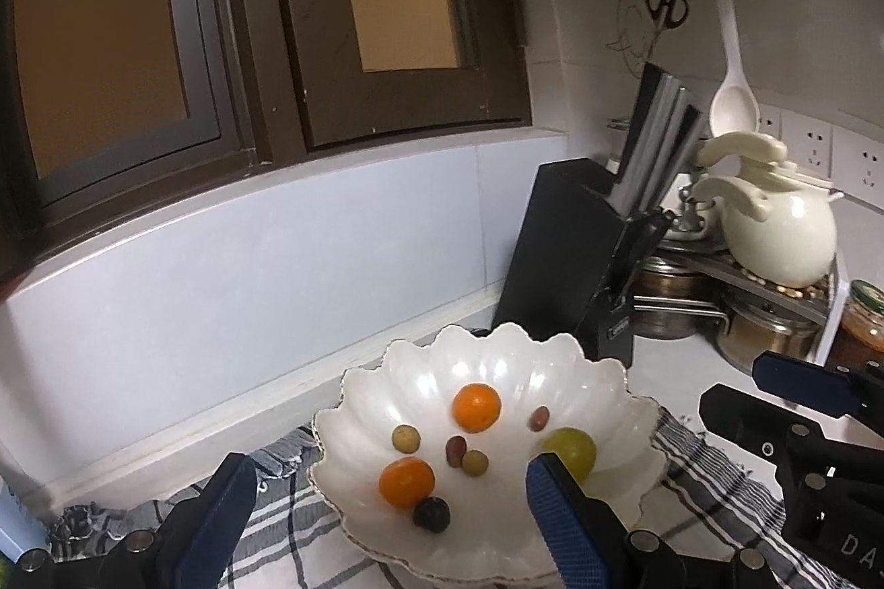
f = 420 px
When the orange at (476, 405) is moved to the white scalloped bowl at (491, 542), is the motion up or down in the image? down
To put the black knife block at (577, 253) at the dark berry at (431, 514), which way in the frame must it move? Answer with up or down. down
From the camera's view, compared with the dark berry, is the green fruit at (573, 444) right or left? right
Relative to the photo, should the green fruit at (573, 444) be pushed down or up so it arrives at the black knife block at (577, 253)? up
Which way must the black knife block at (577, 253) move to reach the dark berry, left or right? left
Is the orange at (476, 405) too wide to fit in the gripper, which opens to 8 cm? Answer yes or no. No
